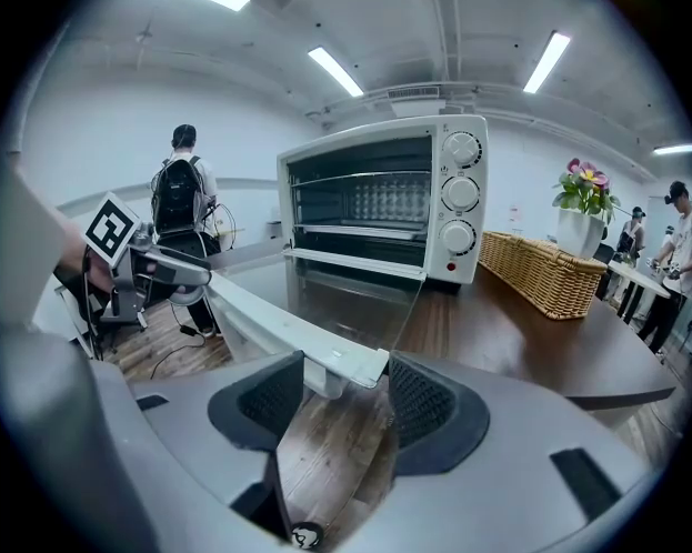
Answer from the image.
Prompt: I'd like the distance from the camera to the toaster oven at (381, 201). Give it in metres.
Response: 0.486 metres.

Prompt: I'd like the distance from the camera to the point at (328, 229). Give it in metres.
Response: 0.360 metres.

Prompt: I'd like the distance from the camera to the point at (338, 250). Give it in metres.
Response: 0.363 metres.

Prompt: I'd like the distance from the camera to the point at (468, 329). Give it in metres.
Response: 0.173 metres.

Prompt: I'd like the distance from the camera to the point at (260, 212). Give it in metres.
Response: 2.662 metres.

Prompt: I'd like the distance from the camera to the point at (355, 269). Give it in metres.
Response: 0.349 metres.

